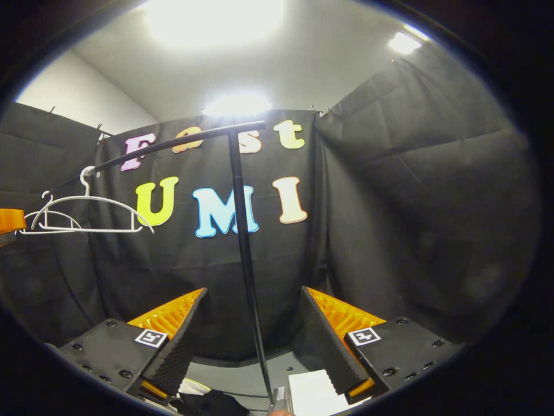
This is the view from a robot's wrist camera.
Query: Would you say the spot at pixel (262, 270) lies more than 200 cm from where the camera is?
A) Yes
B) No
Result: B)
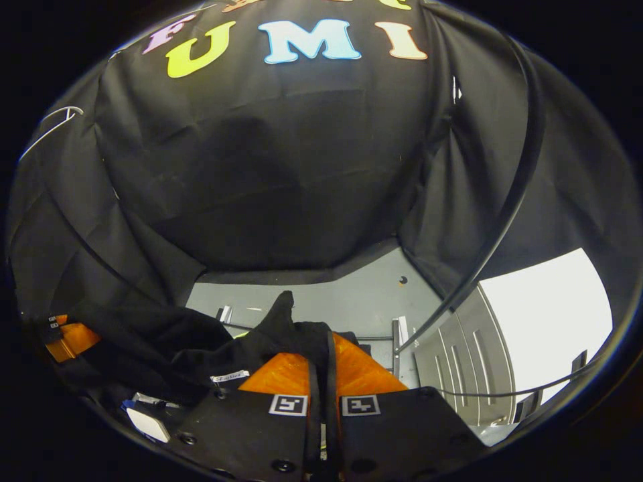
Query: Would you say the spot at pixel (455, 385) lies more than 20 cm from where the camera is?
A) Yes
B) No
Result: A)
